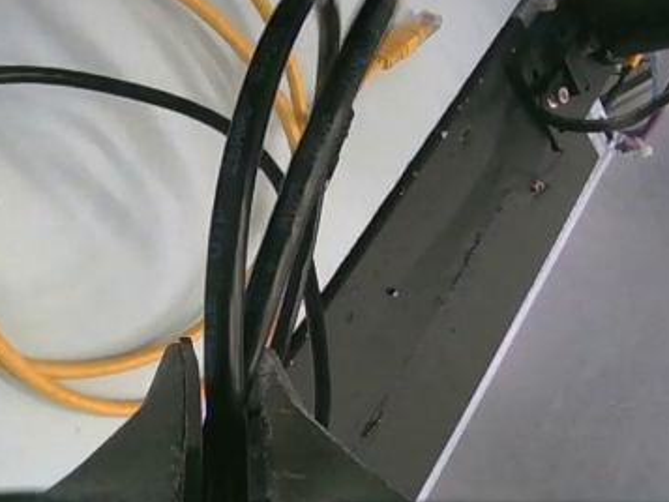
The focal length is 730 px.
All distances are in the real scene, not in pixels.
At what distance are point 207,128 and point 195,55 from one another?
2.9cm

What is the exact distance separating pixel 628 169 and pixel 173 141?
0.372 m

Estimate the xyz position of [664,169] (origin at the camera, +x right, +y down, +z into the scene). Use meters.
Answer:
(0.244, -0.060, 0.584)

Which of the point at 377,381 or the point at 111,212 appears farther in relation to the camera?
the point at 377,381

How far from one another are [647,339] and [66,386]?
0.460m

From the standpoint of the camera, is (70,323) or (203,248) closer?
(70,323)

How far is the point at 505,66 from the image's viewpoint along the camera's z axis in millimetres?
439

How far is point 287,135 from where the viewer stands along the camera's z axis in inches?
12.08

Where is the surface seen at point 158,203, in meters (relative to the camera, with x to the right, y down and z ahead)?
(-0.069, -0.019, 0.283)

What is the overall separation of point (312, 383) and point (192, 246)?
0.091 meters

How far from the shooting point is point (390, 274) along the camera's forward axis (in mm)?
376

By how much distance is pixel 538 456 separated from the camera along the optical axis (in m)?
0.477

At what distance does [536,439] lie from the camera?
18.67 inches

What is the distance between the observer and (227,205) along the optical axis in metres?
0.115

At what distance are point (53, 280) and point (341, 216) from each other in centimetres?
14.7

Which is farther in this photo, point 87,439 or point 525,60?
point 525,60

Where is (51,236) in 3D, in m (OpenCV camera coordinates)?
(-0.101, -0.005, 0.252)

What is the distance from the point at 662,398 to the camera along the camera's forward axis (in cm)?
59.7

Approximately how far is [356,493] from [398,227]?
0.304 m

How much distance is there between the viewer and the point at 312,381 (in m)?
0.340

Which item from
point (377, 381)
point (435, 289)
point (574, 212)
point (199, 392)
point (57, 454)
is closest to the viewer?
point (199, 392)

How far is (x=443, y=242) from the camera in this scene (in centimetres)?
40.3

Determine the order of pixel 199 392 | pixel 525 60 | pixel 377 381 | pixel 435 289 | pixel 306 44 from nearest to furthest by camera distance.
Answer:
pixel 199 392 < pixel 306 44 < pixel 377 381 < pixel 435 289 < pixel 525 60
